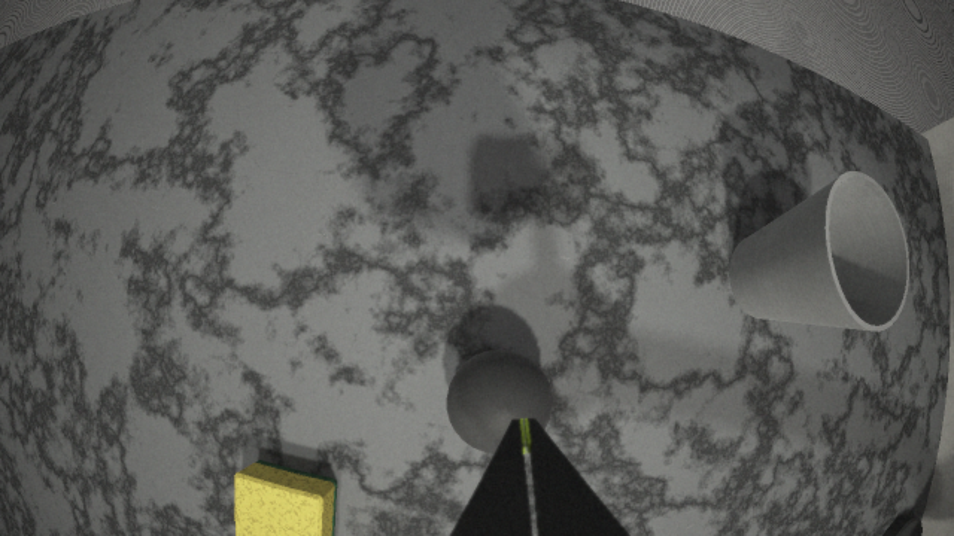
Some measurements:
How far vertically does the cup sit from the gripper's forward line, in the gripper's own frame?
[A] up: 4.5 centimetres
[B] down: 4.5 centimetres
A
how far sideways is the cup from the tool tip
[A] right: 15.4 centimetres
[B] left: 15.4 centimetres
A
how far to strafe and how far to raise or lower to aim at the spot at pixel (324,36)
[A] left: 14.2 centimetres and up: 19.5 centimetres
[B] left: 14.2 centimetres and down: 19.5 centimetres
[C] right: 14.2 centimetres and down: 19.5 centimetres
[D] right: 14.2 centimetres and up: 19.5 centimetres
A
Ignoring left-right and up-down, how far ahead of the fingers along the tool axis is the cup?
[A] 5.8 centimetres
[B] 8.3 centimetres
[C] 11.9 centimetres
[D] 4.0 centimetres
A
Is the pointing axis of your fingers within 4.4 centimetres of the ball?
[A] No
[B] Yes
B
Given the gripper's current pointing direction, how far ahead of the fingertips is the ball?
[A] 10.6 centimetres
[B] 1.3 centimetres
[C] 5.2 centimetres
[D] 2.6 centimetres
C
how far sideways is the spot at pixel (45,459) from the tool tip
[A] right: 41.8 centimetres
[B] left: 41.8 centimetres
B
